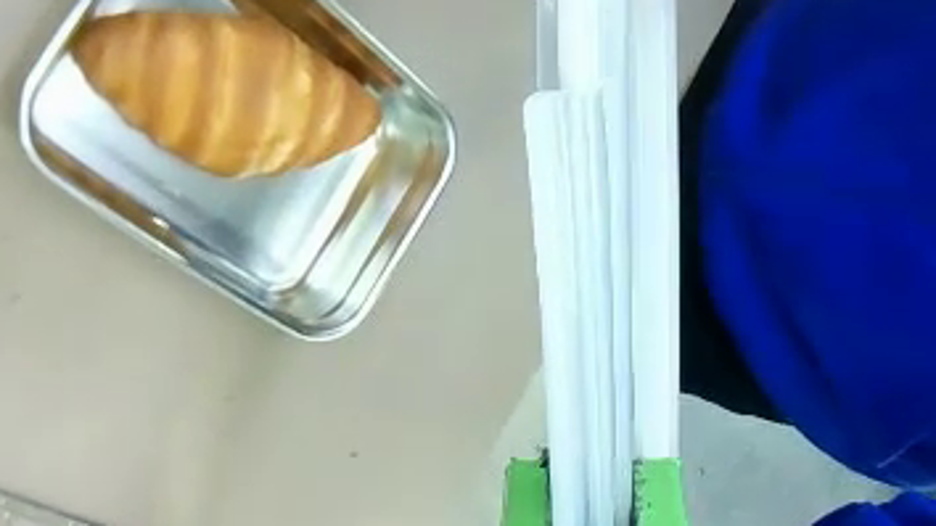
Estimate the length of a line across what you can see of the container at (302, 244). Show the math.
True size ≈ 12.8 cm
Edge pixels: (154, 248), (335, 7)
Size in pixels = √((335 − 154)² + (248 − 7)²) = 301 px
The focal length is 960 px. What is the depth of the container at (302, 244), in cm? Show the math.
Depth = focal length × true size / size in pixels = 960 × 12.8 / 301 = 40.8 cm
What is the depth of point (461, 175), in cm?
48.1
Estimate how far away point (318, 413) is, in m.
0.457
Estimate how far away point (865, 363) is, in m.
0.505
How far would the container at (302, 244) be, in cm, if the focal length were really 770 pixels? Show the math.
Depth = focal length × true size / size in pixels = 770 × 12.8 / 301 = 32.7 cm
